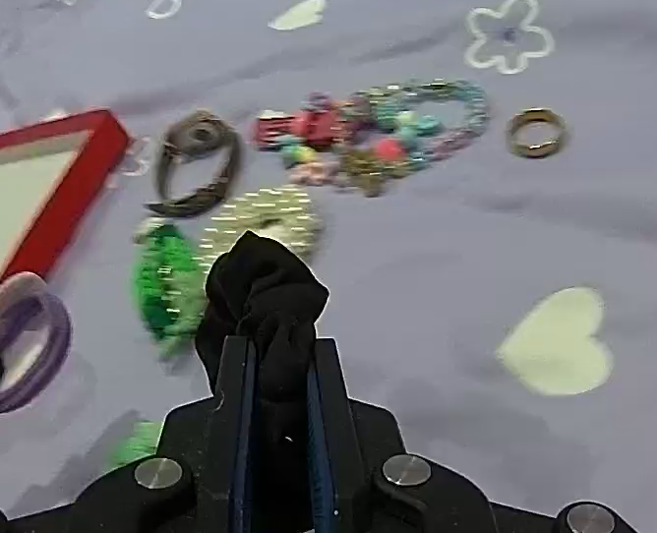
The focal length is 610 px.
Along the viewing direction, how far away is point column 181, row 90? 372 mm
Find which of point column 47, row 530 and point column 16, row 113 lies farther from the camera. point column 16, row 113
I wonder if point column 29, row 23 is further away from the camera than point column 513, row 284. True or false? true
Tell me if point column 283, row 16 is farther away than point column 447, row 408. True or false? true
